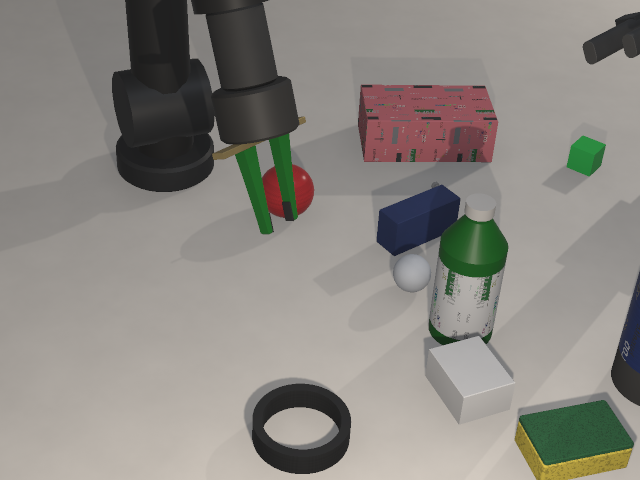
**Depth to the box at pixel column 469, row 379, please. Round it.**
Its depth is about 108 cm.

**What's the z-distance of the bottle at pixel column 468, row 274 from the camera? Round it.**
It's 110 cm away.

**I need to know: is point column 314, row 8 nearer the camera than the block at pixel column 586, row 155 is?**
Nope.

